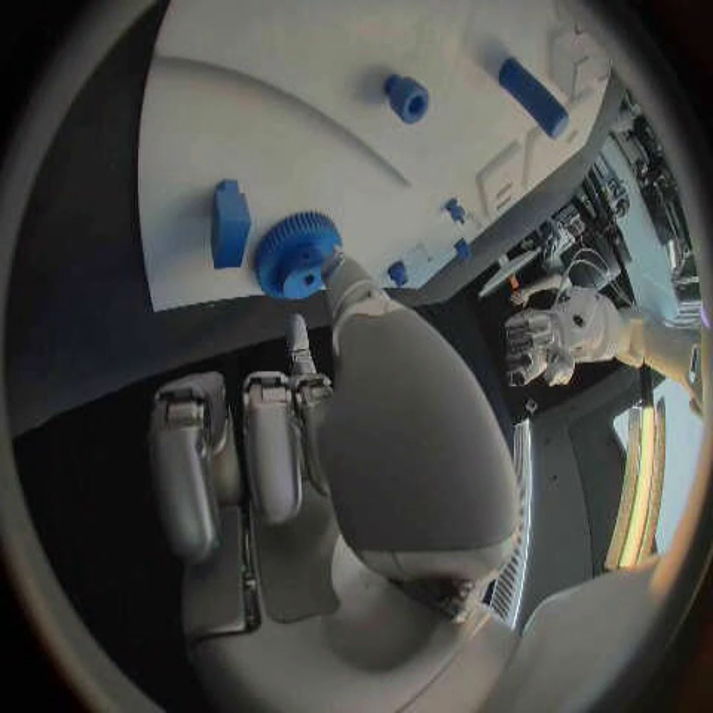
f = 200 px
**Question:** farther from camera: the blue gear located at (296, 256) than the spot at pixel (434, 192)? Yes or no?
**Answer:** No.

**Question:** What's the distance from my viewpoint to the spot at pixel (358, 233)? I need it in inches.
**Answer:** 5.8 in.

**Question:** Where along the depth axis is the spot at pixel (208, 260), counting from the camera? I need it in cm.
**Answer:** 9.2 cm.

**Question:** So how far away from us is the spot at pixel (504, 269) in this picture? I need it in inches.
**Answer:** 48.6 in.

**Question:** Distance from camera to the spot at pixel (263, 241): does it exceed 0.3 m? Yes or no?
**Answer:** No.

